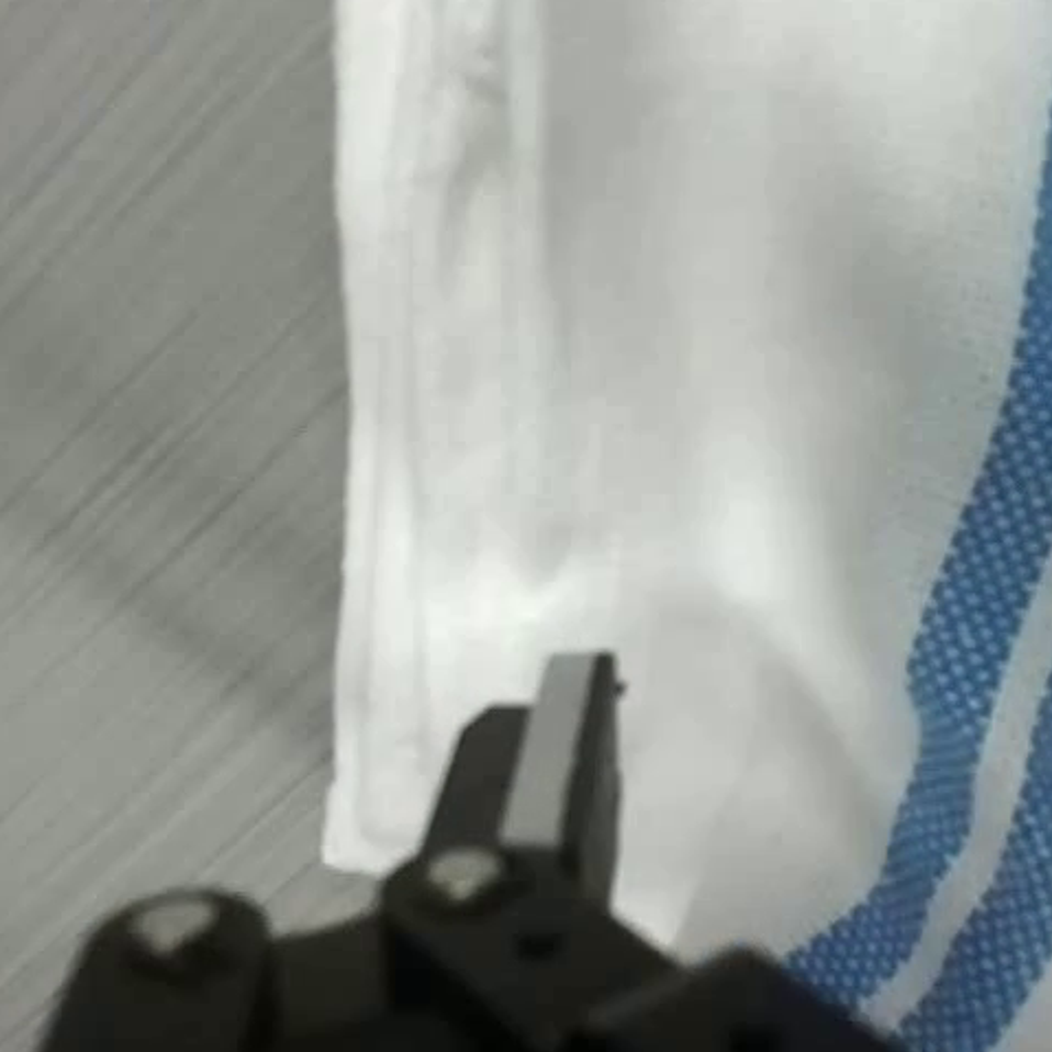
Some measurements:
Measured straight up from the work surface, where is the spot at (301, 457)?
0.0 cm

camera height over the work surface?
18.9 cm

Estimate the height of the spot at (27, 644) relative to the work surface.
0.0 cm

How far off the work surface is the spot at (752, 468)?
2.8 cm

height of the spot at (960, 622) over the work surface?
3.5 cm

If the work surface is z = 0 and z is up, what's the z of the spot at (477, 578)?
2.0 cm

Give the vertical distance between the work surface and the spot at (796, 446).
2.8 cm

